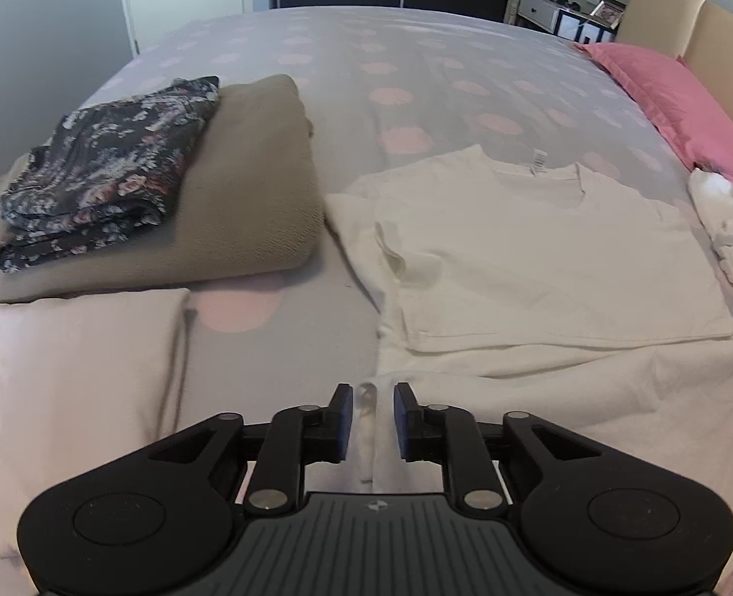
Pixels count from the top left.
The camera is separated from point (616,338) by 0.283 metres.
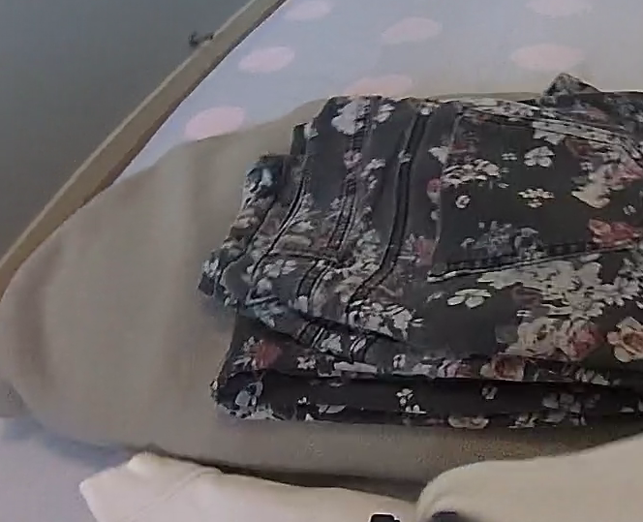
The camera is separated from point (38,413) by 0.409 metres.
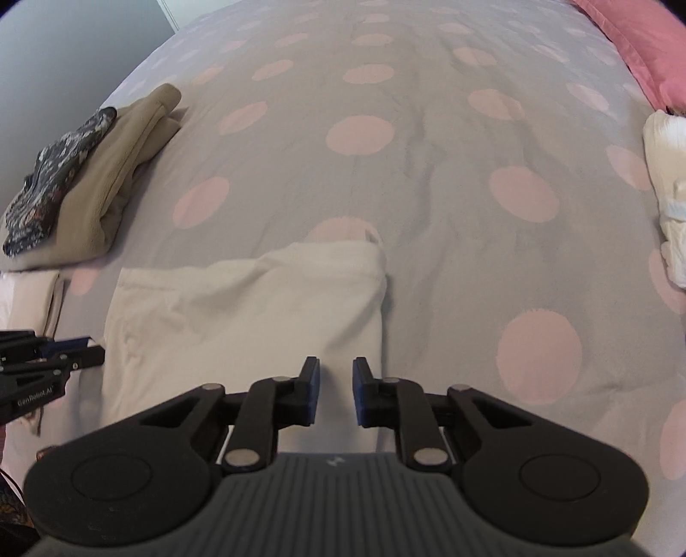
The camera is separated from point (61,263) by 0.327 metres.
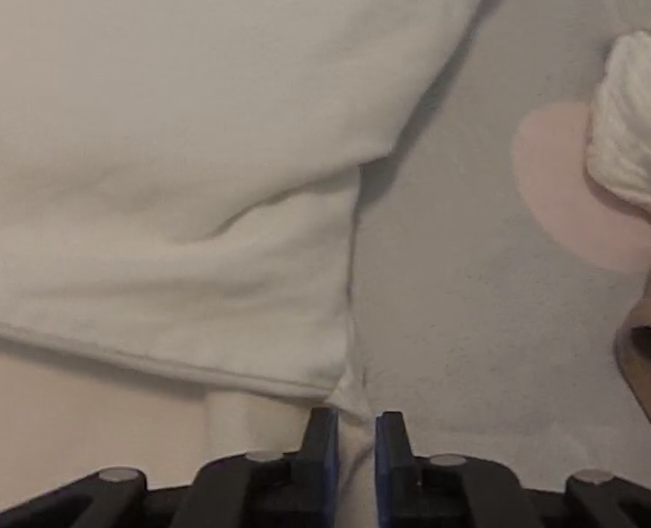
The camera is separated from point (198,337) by 0.187 metres.
